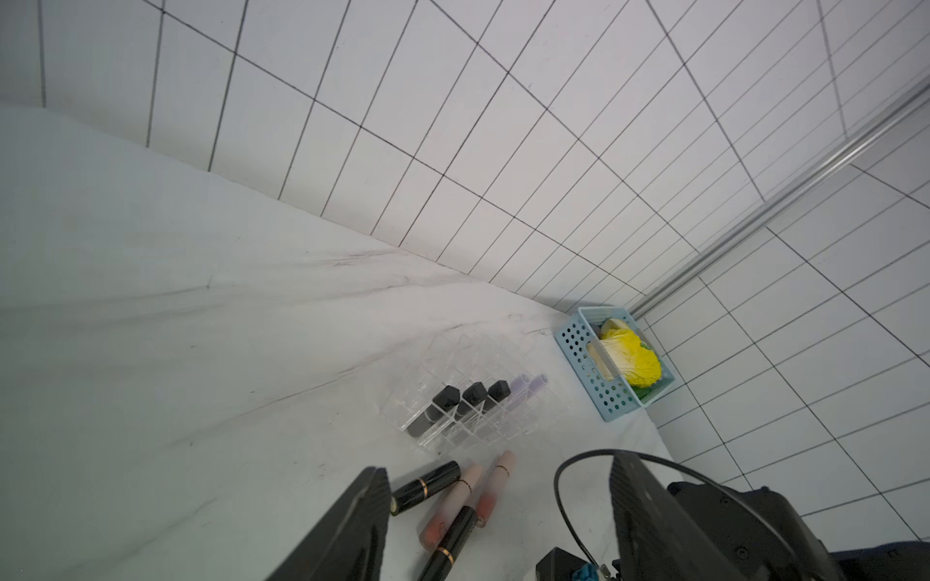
Q: am i left of the organizer at pixel (463, 359)
(Y/N)
A: N.
Q: Given the gripper's current pointing direction, how far ahead of the fingertips is the organizer at pixel (463, 359), in m? Number only.
A: 0.324
